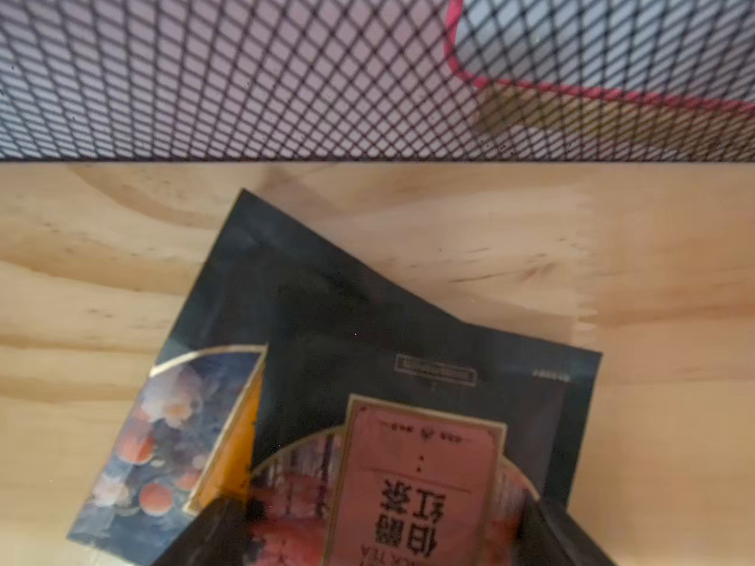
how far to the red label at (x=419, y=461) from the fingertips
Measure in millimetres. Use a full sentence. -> The Euclidean distance from the gripper fingertips to the red label at (x=419, y=461) is 17 millimetres.
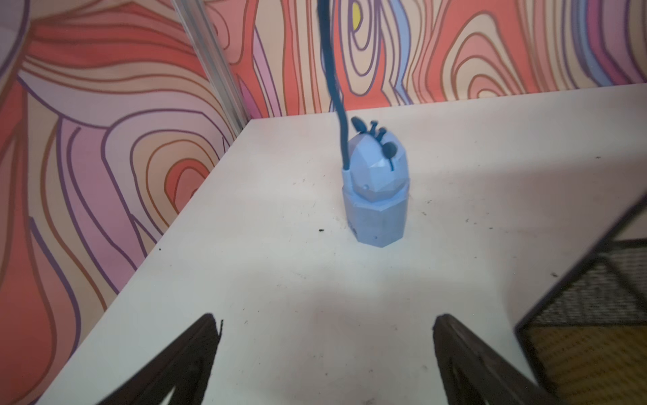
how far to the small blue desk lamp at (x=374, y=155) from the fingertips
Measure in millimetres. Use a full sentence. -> The Euclidean distance from the gripper fingertips to the small blue desk lamp at (x=374, y=155) is 113 millimetres.
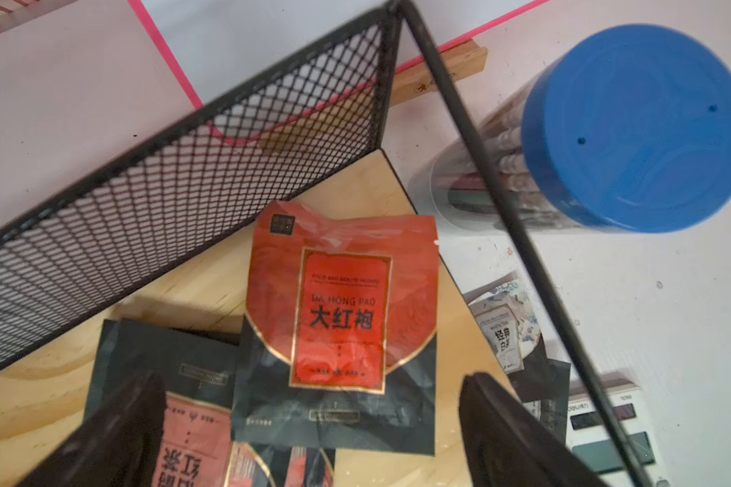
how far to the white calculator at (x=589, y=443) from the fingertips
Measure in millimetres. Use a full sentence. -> The Euclidean distance from the gripper fingertips to the white calculator at (x=589, y=443) is 311 millimetres.
